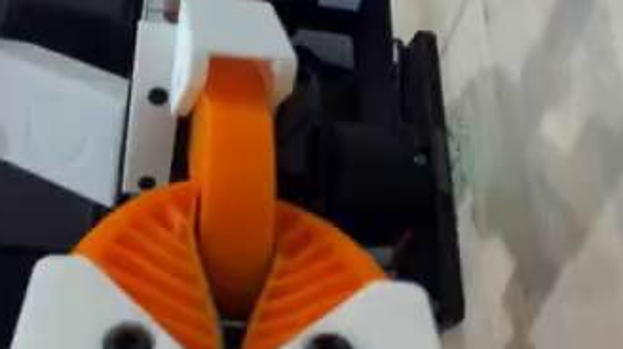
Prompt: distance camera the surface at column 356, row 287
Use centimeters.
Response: 16.8

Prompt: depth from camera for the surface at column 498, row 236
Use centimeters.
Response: 38.3

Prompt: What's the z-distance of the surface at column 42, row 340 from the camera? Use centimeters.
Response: 13.2

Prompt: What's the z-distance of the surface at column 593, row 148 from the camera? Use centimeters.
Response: 31.7

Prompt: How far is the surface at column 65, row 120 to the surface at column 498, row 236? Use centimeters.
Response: 22.9

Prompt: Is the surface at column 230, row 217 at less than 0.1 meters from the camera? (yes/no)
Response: no

